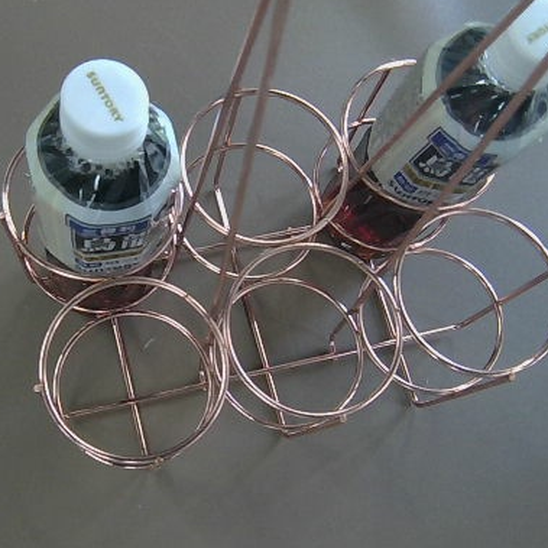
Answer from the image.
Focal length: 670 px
Input: Can I get the width of the cap @ (103, 93)?
[A] 4.2 centimeters
[B] 2.9 centimeters
[C] 6.0 centimeters
Output: B
